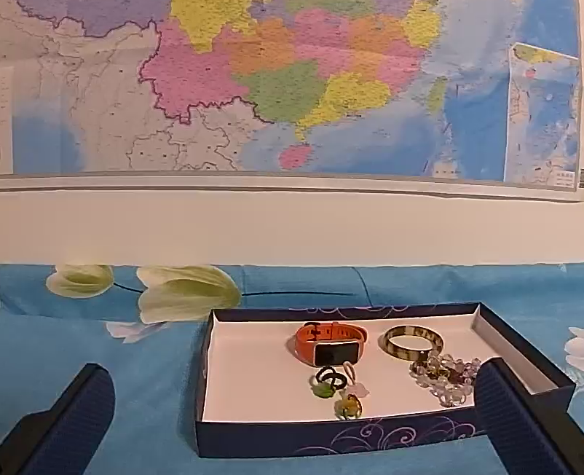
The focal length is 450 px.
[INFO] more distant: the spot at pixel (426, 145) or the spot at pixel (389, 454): the spot at pixel (426, 145)
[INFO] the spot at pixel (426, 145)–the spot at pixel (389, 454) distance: 0.370 metres
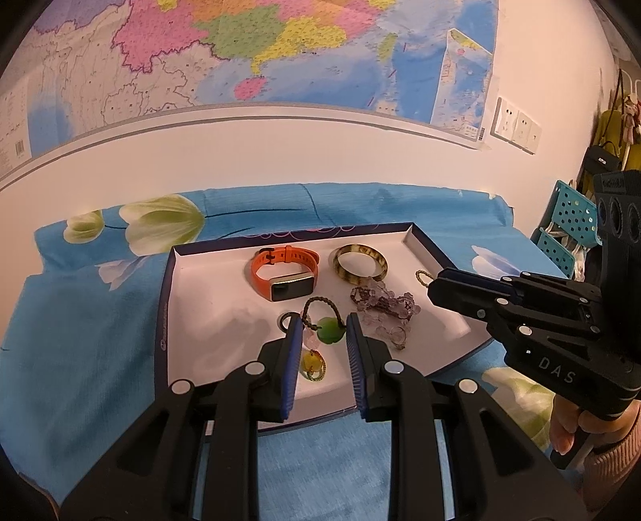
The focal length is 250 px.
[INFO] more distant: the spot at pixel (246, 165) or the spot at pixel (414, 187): the spot at pixel (414, 187)
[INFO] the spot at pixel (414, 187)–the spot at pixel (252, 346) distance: 0.358 metres
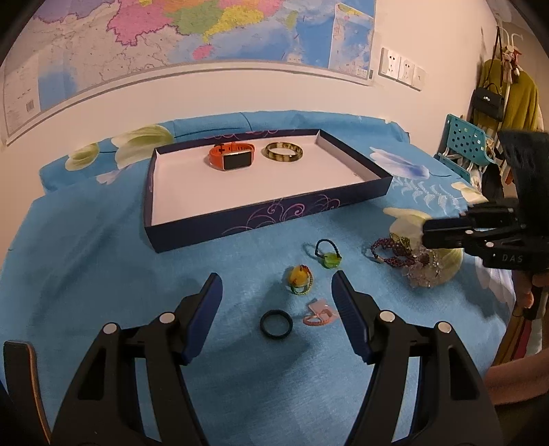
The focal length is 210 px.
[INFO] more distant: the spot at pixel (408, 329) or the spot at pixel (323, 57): the spot at pixel (323, 57)
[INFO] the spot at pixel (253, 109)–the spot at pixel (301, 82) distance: 0.123 metres
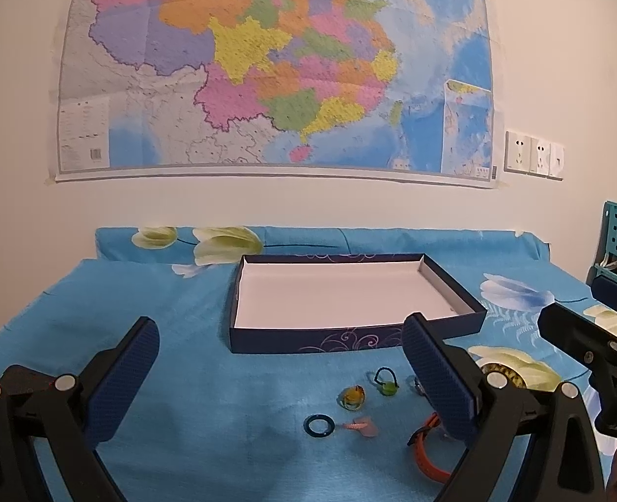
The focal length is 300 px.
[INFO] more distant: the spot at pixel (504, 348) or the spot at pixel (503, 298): the spot at pixel (503, 298)
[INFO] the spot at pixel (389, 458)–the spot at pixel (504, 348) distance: 0.205 metres
